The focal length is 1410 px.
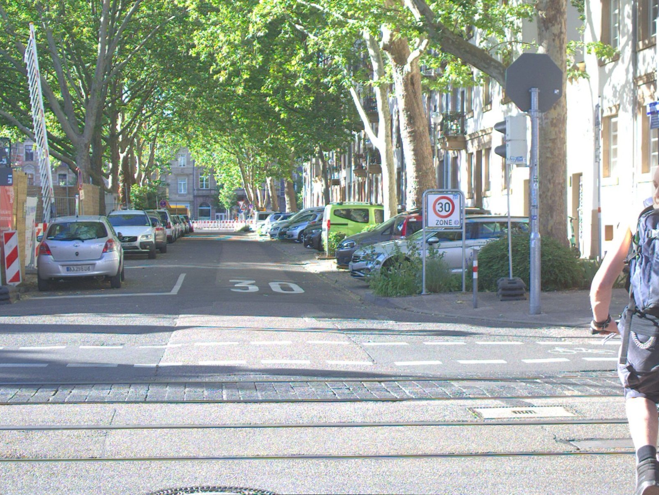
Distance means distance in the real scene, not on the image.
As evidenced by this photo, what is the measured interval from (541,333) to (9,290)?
1037 cm

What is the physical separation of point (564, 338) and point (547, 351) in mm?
1989

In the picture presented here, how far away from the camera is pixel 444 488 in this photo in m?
7.94

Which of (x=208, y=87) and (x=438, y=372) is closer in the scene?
(x=438, y=372)

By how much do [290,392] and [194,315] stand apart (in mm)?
8996

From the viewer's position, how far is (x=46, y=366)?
48.4ft

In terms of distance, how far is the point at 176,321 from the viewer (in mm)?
20714

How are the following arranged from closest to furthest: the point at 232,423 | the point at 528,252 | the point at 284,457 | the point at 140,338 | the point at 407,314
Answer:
1. the point at 284,457
2. the point at 232,423
3. the point at 140,338
4. the point at 407,314
5. the point at 528,252

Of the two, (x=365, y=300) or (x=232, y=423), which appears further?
(x=365, y=300)

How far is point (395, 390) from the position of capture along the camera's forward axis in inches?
514

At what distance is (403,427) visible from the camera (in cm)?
1049

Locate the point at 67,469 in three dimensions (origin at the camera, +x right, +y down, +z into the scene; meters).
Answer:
(-1.61, 1.36, 8.70)

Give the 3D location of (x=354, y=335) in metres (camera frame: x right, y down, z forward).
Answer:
(0.33, 1.14, 18.36)

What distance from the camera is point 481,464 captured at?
9001mm

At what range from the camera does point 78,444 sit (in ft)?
31.7

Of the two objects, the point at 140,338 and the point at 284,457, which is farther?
the point at 140,338

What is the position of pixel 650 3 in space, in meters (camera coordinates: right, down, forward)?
(7.76, -5.87, 34.19)

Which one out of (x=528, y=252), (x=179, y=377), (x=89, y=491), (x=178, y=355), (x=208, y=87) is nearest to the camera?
(x=89, y=491)

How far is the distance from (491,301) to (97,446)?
14510 mm

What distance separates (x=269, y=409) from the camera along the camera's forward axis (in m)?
11.5

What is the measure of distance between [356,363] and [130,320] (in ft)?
21.1

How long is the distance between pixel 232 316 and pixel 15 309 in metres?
4.25

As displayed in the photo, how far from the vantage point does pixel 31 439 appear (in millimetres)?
9931
